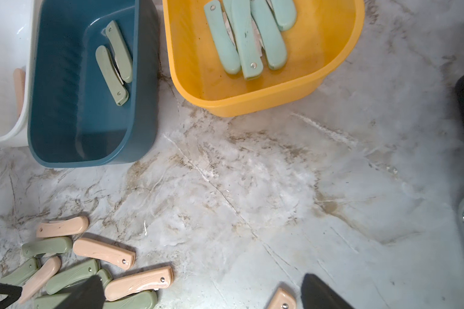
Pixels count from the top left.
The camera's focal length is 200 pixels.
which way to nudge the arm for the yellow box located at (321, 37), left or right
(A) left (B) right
(B)
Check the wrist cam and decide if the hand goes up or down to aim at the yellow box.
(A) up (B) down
(A)
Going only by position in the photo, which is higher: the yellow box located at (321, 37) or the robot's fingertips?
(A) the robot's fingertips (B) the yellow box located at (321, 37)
(B)
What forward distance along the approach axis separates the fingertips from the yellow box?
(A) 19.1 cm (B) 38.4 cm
(A)
